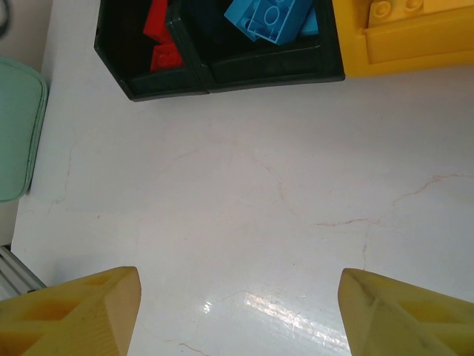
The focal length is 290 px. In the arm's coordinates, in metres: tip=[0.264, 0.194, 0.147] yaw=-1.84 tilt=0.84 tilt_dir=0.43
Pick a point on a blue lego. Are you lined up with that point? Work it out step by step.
Blue lego: pixel (277, 21)
Spot straight below the gripper: (351, 248)
Error right in the picture ≈ -0.032 m
Error up in the picture ≈ 0.159 m
Picture right, in the arm's axes = (cos(yaw), sin(yaw)) = (cos(-1.84), sin(-1.84)) = (-0.266, -0.964)
Picture up, in the arm's axes = (-sin(yaw), cos(yaw)) = (0.964, -0.266)
Move = error right × picture right + error up × picture up = -0.032 × (-0.266, -0.964) + 0.159 × (0.964, -0.266) = (0.162, -0.011) m
New position = tip + move = (0.264, 0.194) + (0.162, -0.011) = (0.426, 0.183) m
Length of the move = √(0.162² + (-0.011)²) = 0.162 m
Lined up (within 0.02 m)? 0.162 ≥ 0.02, so no
